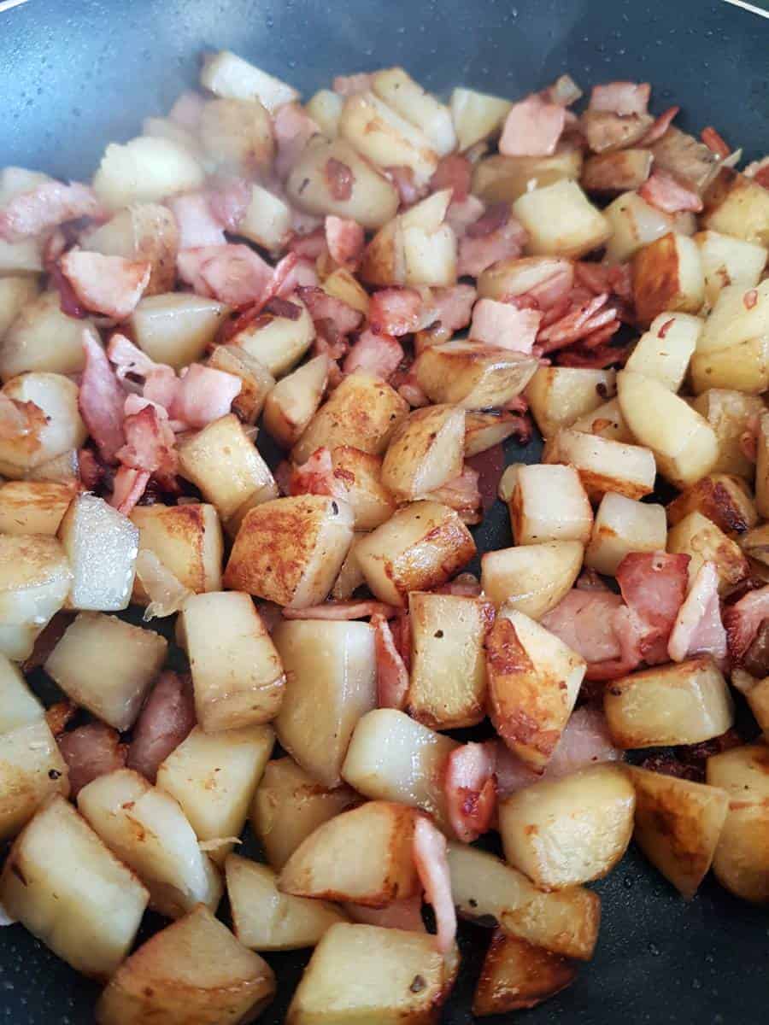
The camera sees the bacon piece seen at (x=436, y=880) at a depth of 0.252 m.
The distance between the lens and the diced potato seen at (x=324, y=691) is 0.275 m.
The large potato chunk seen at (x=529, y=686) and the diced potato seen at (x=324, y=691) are 0.039 m apart.
